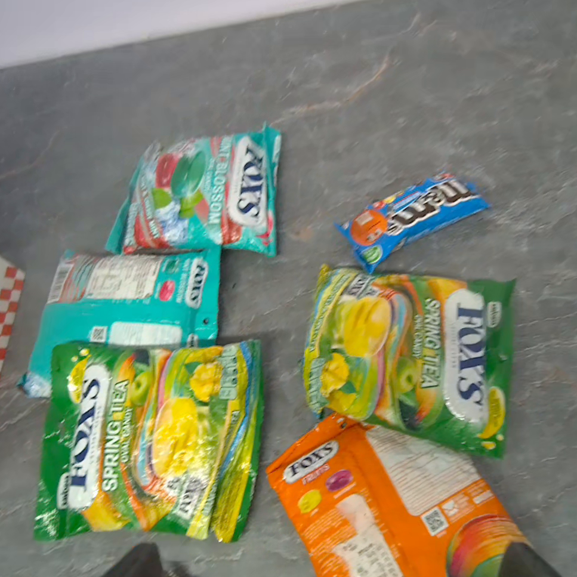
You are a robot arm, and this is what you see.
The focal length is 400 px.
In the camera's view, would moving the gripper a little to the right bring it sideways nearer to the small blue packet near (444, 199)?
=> yes
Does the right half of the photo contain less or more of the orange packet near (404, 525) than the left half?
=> more
